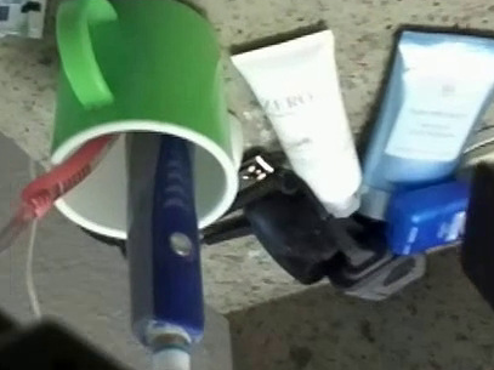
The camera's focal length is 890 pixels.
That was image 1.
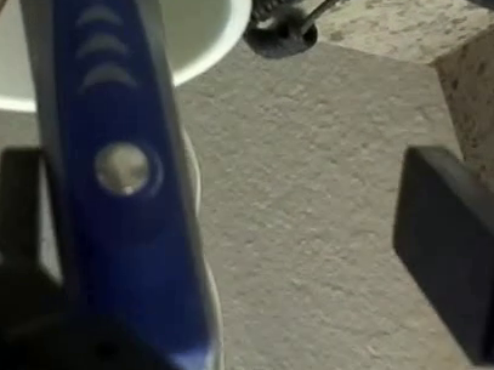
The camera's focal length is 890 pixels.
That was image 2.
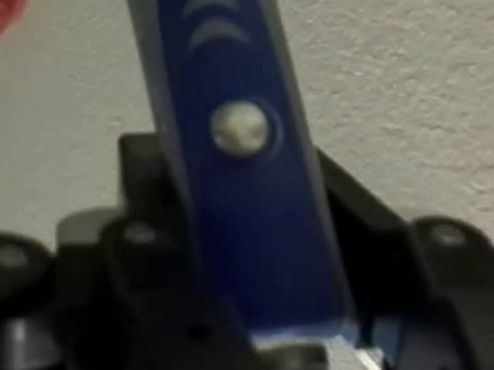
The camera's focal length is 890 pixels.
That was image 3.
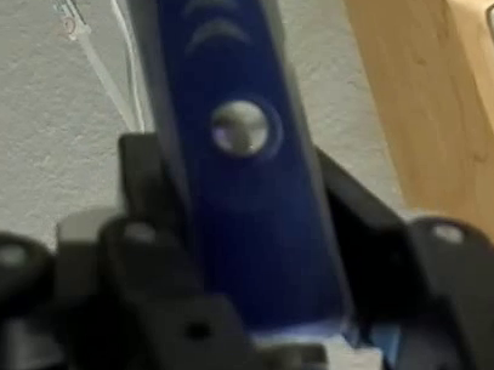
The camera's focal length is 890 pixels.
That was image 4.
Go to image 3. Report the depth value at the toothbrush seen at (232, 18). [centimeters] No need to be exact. Approximately 14 cm.
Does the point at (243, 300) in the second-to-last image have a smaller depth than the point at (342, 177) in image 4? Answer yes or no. Yes.
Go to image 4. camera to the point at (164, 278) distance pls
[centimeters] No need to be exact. Approximately 12 cm.
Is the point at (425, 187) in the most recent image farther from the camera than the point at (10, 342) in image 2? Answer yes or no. Yes.
